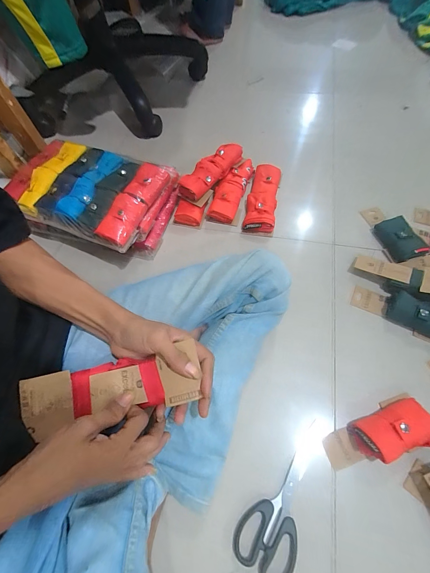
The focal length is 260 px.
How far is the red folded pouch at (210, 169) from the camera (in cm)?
60.3
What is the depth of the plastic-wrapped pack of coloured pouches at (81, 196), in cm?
58.6
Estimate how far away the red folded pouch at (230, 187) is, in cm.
62.4
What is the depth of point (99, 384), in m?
0.293
